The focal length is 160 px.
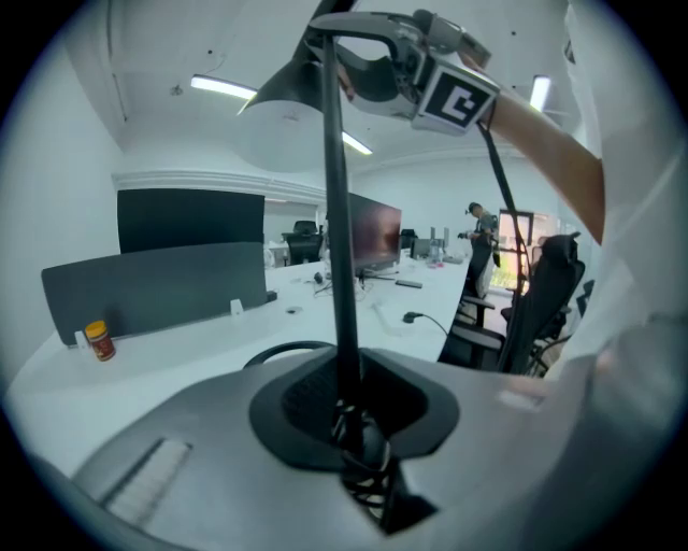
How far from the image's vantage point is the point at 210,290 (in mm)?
457

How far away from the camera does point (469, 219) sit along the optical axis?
9.759 feet

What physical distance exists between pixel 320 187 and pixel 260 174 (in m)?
1.557

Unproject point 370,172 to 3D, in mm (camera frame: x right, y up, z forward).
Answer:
(724, 2932, 4335)

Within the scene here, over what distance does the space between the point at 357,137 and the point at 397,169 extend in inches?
52.48

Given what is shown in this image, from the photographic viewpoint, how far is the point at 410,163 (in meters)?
3.569

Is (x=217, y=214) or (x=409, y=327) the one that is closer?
(x=409, y=327)

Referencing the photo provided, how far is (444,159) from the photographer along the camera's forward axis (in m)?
3.051

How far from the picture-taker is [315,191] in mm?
3880

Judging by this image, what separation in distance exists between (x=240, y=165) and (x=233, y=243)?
3.341 meters

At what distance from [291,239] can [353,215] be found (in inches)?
71.97

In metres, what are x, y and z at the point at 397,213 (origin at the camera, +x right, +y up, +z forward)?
(0.352, 0.400, 1.050)

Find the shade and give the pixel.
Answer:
(289, 97)

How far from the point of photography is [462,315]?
1954 millimetres

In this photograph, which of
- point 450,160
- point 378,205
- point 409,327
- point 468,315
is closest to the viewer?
point 409,327

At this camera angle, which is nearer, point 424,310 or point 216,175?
point 424,310

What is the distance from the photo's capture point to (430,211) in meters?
3.494

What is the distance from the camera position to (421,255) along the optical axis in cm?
204.6
